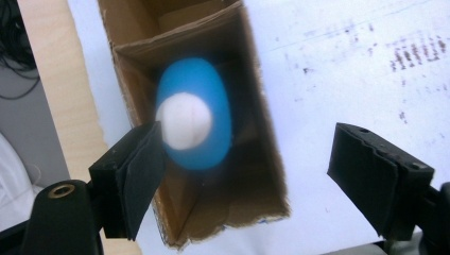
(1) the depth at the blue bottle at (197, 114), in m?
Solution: 0.130 m
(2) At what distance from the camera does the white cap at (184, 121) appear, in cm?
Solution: 12.7 cm
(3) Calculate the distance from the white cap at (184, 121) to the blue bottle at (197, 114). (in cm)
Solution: 0.9 cm
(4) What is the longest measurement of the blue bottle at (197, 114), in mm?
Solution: 81 mm
